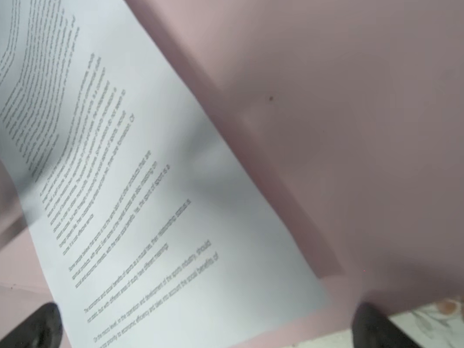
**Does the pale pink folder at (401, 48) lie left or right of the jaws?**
right

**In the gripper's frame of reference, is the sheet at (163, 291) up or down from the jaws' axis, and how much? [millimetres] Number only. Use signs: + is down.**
67

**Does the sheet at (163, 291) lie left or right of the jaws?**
left

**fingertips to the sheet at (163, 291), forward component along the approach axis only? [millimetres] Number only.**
66

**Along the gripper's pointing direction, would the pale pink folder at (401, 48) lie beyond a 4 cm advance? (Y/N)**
Y

